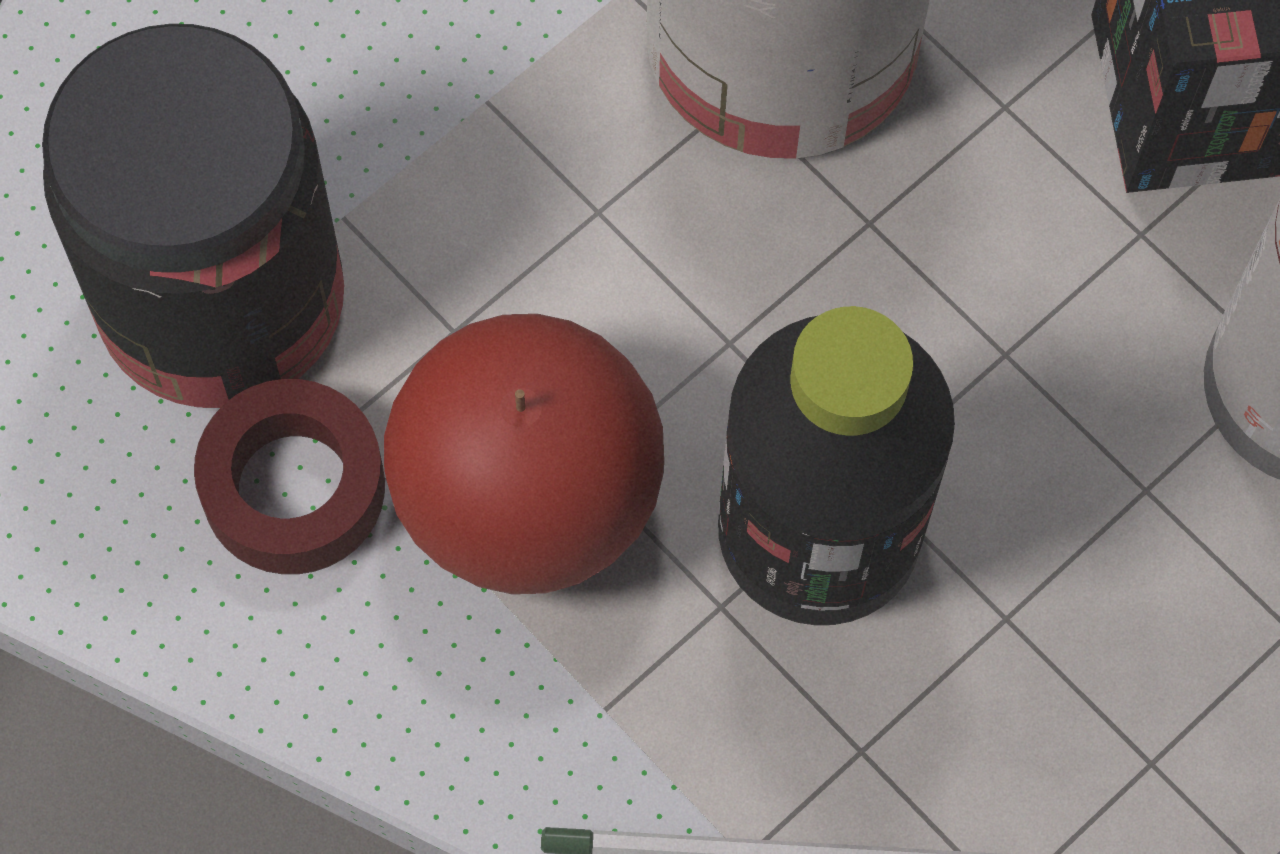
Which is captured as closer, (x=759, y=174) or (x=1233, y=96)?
(x=1233, y=96)

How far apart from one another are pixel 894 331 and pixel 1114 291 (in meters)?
0.166

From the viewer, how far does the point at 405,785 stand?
2.784ft

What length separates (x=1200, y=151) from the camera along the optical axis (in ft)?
2.927

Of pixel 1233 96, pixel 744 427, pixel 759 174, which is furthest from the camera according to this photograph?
pixel 759 174

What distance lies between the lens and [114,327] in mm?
843

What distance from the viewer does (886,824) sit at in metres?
0.845

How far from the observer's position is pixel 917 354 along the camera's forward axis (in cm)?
79.0

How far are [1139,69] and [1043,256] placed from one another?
2.55 inches

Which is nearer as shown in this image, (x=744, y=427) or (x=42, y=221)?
(x=744, y=427)

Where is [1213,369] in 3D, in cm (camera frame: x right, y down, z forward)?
(16.7, -1.7, 87.8)

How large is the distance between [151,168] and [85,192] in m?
0.018

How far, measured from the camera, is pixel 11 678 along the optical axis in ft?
5.602

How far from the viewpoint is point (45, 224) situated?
0.909 m

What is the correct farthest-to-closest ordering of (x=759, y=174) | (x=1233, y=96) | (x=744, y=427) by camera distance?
1. (x=759, y=174)
2. (x=1233, y=96)
3. (x=744, y=427)

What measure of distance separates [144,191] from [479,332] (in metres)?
0.101

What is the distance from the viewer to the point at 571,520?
81.3 centimetres

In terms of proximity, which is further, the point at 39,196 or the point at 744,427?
the point at 39,196

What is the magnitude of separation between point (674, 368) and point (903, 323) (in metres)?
0.070

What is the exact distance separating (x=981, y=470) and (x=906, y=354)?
135 millimetres

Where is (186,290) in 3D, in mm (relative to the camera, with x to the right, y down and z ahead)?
(-121, -36, 802)

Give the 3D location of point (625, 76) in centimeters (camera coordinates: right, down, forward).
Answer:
(-0.4, -10.8, 92.7)

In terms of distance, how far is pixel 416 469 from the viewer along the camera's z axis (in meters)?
0.818
